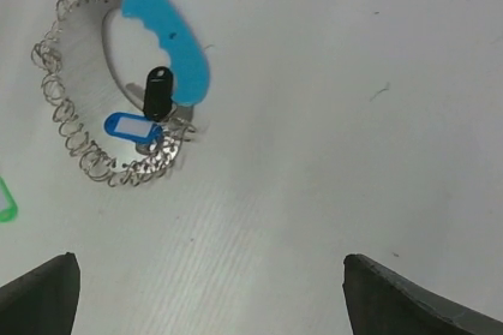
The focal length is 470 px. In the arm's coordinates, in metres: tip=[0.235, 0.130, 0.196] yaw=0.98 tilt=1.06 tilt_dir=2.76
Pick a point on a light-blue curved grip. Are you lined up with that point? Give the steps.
Light-blue curved grip: at (148, 5)
Spot straight below the gripper: (305, 268)
Offset right in the image ~ -0.123 m
Offset up in the image ~ 0.215 m
Image right, in the arm's axes = (cos(yaw), sin(yaw)) = (cos(0.98), sin(0.98)) = (0.557, 0.830)
Image up, in the arm's axes = (-sin(yaw), cos(yaw)) = (-0.830, 0.557)
Move = offset right * image right + offset up * image up = -0.123 * (0.557, 0.830) + 0.215 * (-0.830, 0.557) = (-0.247, 0.018) m
Goal = tip + move = (0.235, 0.130) + (-0.247, 0.018) = (-0.012, 0.148) m
Distance to move = sqrt((-0.247)**2 + 0.018**2) = 0.248 m
Lined up (within 0.02 m)? 0.248 >= 0.02, so no
